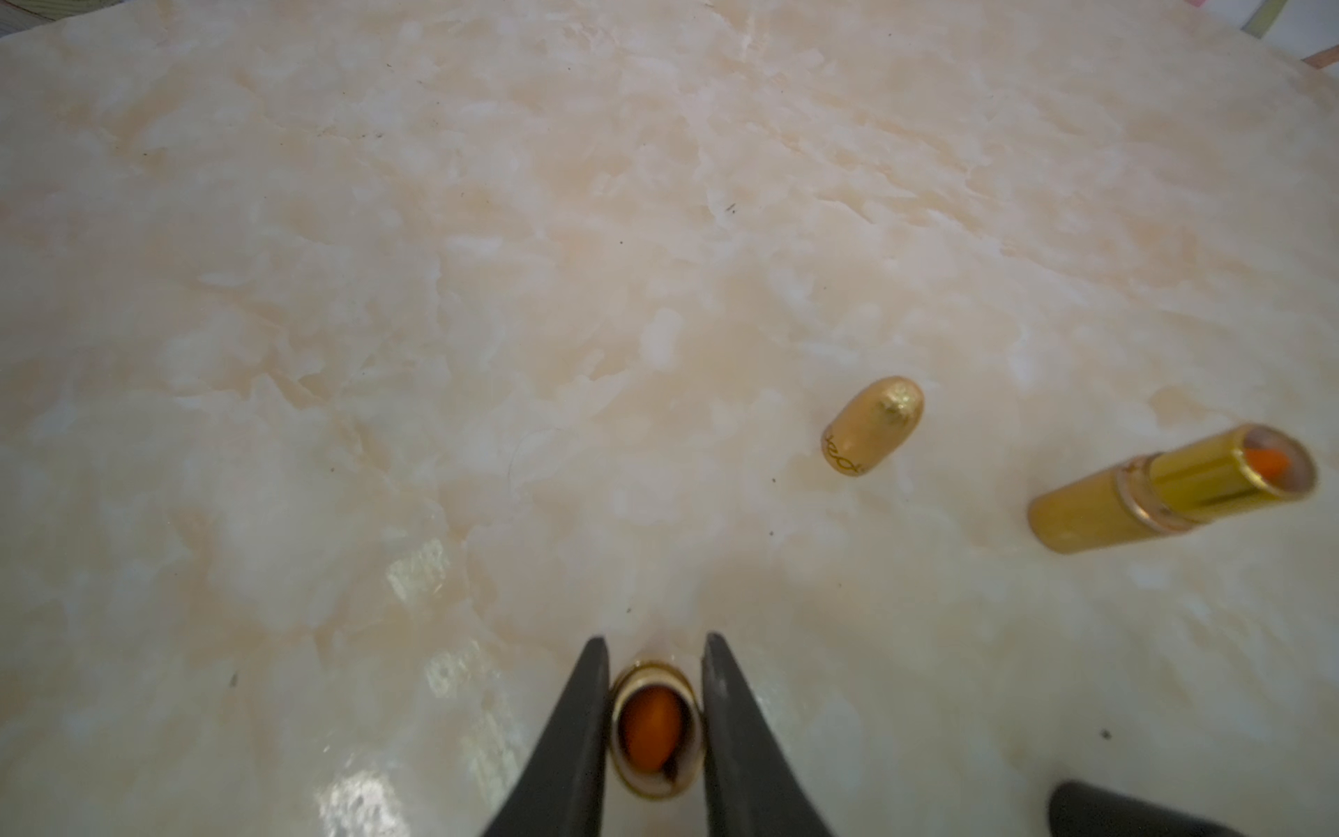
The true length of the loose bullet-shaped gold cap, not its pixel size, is 1.5 inches.
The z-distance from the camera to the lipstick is 3.4 inches.
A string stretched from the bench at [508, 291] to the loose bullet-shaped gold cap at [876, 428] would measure 5.5 inches.
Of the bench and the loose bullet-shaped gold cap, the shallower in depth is the loose bullet-shaped gold cap.
